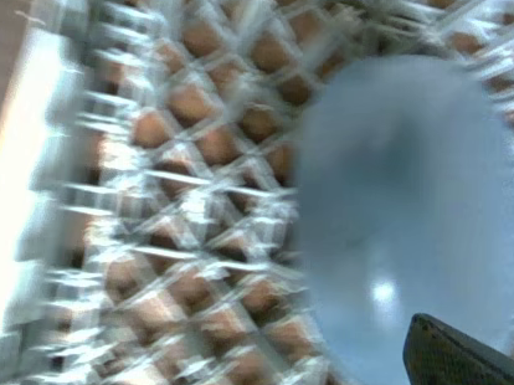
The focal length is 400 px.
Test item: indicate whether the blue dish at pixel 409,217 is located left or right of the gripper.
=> Right
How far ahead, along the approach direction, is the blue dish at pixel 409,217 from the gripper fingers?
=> 89mm
